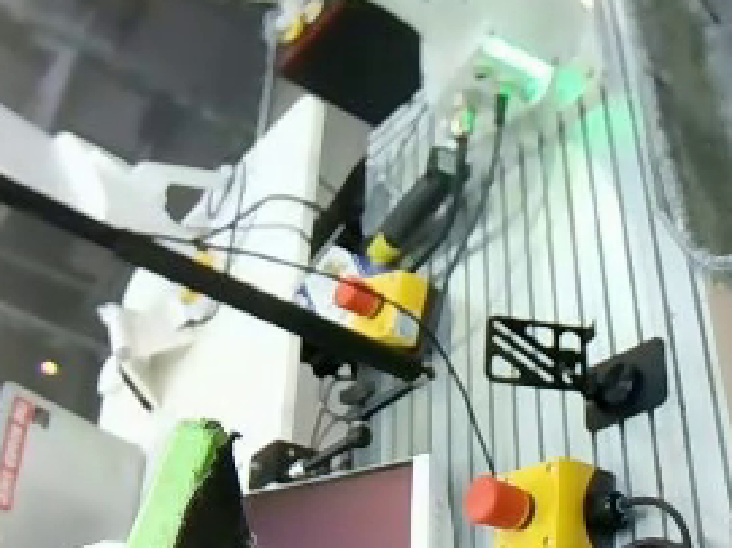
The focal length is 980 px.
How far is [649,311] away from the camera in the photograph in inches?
30.31

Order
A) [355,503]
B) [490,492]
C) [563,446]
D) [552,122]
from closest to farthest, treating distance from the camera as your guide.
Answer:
[490,492]
[563,446]
[355,503]
[552,122]

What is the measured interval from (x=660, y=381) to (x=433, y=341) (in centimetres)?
30.7

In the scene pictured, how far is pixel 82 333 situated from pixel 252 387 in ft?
8.04

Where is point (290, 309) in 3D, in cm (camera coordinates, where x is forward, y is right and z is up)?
(77.7, -6.0, -2.8)

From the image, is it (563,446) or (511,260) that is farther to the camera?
(511,260)

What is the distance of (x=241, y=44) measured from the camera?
13.566ft

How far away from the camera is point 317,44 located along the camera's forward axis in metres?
2.30

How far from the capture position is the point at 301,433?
1057 millimetres

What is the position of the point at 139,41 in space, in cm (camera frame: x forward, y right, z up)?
(384.4, -93.1, 92.3)

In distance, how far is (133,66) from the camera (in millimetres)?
3812

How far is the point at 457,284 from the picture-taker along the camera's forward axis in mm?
1021

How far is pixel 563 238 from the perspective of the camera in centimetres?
90.1

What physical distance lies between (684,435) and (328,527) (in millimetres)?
361

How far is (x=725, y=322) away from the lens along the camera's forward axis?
1.700 ft

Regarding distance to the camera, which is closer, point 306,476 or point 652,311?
point 652,311

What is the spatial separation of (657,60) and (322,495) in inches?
22.65

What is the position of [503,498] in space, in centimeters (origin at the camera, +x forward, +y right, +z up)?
(70.5, 9.8, -16.5)

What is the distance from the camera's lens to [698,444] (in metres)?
0.68

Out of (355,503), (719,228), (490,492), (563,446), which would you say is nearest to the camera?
(719,228)

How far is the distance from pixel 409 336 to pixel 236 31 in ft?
11.07

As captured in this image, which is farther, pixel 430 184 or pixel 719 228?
pixel 430 184

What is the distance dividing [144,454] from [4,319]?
222.8 cm
